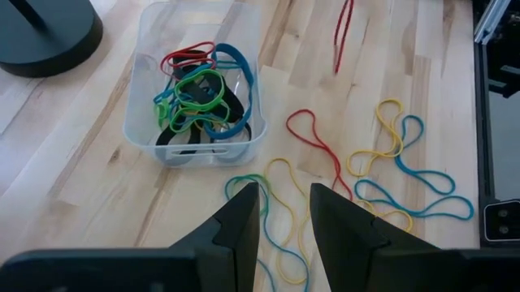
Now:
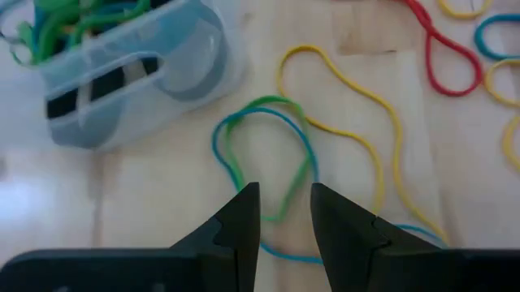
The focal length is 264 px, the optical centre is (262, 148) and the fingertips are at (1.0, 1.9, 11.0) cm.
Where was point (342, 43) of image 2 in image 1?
[300, 164]
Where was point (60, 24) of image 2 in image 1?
[183, 111]
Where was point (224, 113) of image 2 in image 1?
[236, 174]
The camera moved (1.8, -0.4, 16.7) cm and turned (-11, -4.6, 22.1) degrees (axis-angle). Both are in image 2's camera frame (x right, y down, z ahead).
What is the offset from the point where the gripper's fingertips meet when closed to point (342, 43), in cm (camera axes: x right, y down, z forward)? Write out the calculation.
Same point in image 1: (300, 164)
Lens distortion: small
Without the rotation = (300, 164) rotated by (11, 4.6, -22.1) degrees = (316, 94)
Disparity in y = 94 - 43 = 51 px
Pixels from centre = 94 - 148 = -54 px
Depth = (focal length * move down - pixels from centre * move ahead) / disparity = (264 * (-0.4) - (-54) * 16.7) / 51 = (-105.6 - (-901.8)) / 51 = 796.2 / 51 = 15.6 cm
Right of the camera = (x - centre x) * depth / focal length = (342 - 262) * 15.6 / 264 = 4.7 cm
Down from the camera = (y - centre y) * depth / focal length = (43 - 148) * 15.6 / 264 = -6.2 cm
Offset = (right, down, depth) - fingertips = (4.7, -6.2, 15.6) - (1.0, 1.9, 11.0) = (3.7, -8.1, 4.6) cm
Between the fingers? no
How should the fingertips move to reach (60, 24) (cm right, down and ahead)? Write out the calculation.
Same point in image 1: (183, 111)
Lens distortion: small
Without the rotation = (183, 111) rotated by (11, 4.6, -22.1) degrees = (185, 90)
Disparity in x = 185 - 60 = 125 px
Pixels from centre = 185 - 262 = -77 px
Depth = (focal length * move right - pixels from centre * move ahead) / disparity = (264 * 1.8 - (-77) * 16.7) / 125 = (475.2 - (-1285.9)) / 125 = 1761.1 / 125 = 14.1 cm
Right of the camera = (x - centre x) * depth / focal length = (60 - 262) * 14.1 / 264 = -10.8 cm
Down from the camera = (y - centre y) * depth / focal length = (24 - 148) * 14.1 / 264 = -6.6 cm
Offset = (right, down, depth) - fingertips = (-10.8, -6.6, 14.1) - (1.0, 1.9, 11.0) = (-11.8, -8.5, 3.1) cm
Between the fingers? no
